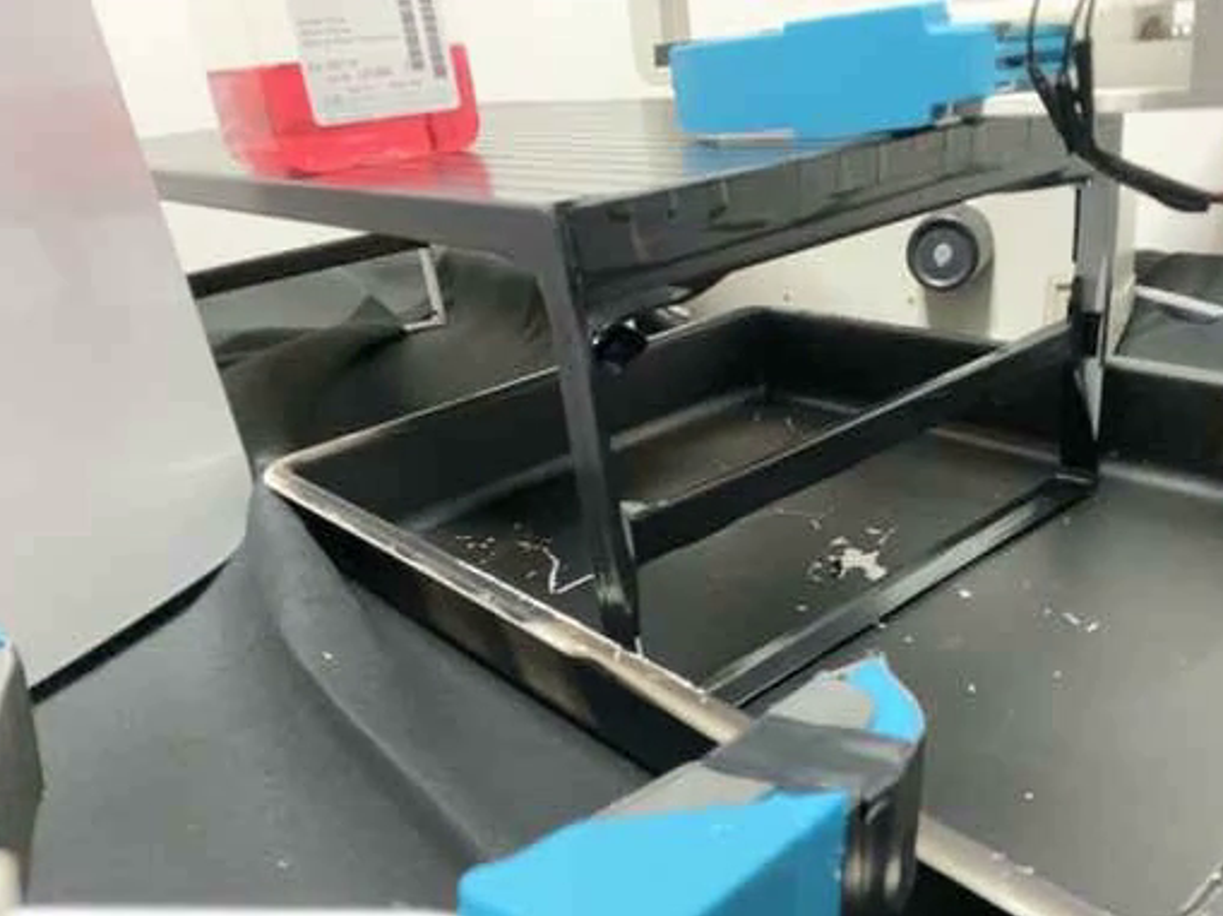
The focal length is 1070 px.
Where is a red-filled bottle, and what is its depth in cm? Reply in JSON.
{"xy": [325, 82], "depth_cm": 35.2}
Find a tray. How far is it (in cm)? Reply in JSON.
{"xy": [1164, 683], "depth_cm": 33.2}
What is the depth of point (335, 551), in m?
0.42
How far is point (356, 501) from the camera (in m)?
0.46
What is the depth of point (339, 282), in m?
0.85
